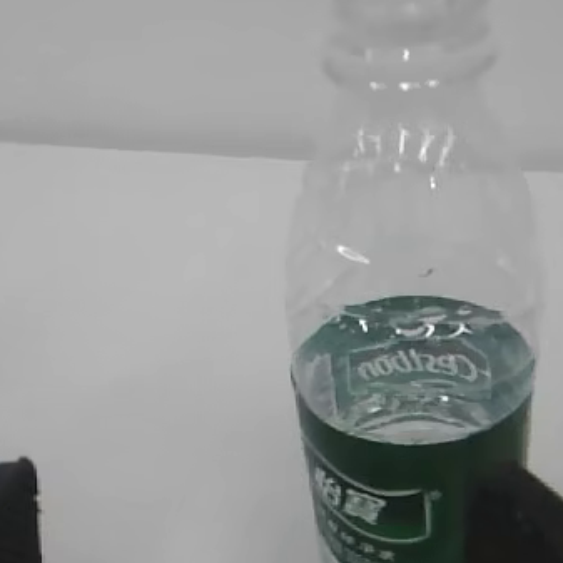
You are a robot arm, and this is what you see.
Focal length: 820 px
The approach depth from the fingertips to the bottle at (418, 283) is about 0.055 m.
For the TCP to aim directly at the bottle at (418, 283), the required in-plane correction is 0.036 m to the right and 0.010 m up.
